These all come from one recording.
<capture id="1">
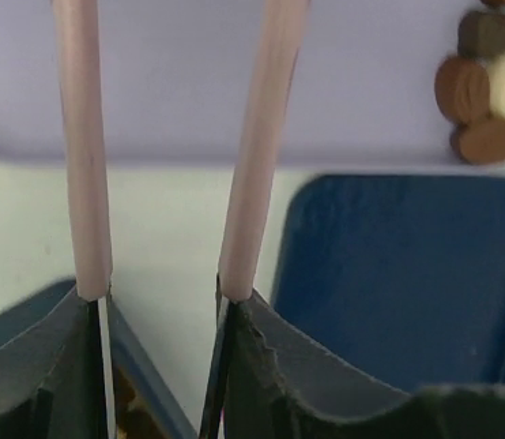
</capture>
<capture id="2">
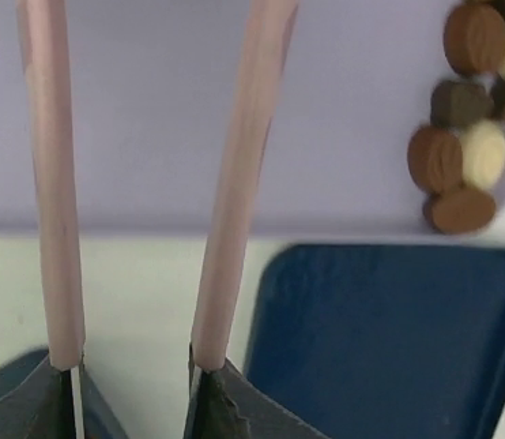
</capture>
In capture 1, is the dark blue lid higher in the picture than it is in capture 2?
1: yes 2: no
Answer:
1
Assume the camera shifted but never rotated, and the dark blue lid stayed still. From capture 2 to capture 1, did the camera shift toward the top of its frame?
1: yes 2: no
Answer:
2
